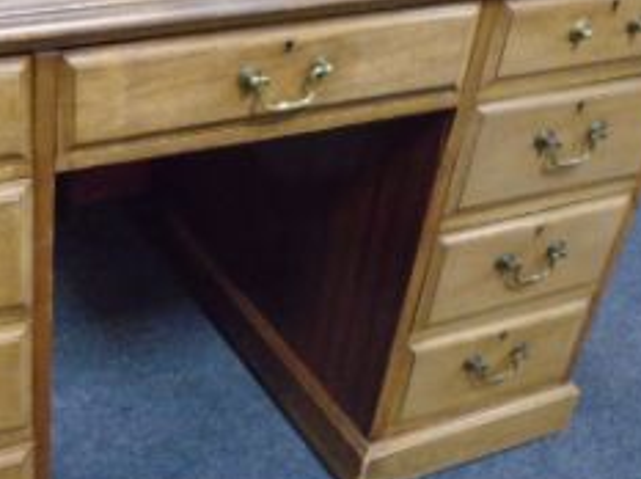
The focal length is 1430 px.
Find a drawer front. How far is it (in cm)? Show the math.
Pixel: (259, 72)
Edge pixels: (61, 105), (469, 39)
Size in pixels = √((469 − 61)² + (105 − 39)²) = 413 px
Physical size ≈ 45.0 cm
Depth = focal length × physical size ÷ size in pixels = 1430 × 45.0 ÷ 413 = 155.8 cm
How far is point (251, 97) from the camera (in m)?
1.577
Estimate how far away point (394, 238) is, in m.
1.891
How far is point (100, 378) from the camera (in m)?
2.315
